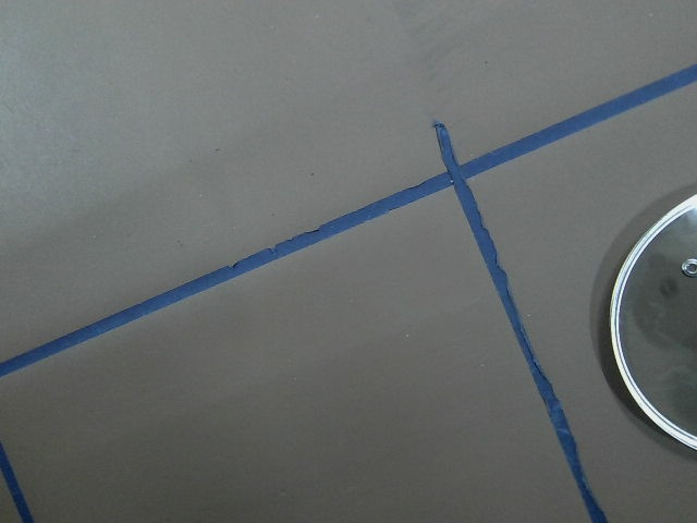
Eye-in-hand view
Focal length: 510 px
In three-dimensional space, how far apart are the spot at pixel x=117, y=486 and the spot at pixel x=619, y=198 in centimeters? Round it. around 41 centimeters
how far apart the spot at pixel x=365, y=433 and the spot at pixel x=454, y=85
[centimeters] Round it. around 24 centimeters
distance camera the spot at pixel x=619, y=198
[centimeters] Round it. around 32 centimeters
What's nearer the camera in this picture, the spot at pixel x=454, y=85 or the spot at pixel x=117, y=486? the spot at pixel x=454, y=85
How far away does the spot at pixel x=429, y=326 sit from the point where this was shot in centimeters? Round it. around 34 centimeters
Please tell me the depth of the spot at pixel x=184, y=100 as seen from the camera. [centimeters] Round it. around 36 centimeters
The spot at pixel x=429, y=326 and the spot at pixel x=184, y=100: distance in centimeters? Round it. around 23 centimeters
